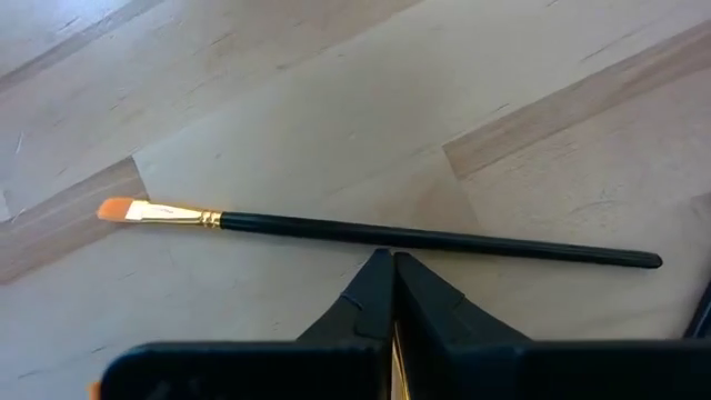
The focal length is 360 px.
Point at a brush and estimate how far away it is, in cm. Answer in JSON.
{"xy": [378, 232], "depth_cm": 11.0}
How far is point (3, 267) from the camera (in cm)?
12.9
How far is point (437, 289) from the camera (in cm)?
7.9
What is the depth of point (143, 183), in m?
0.12
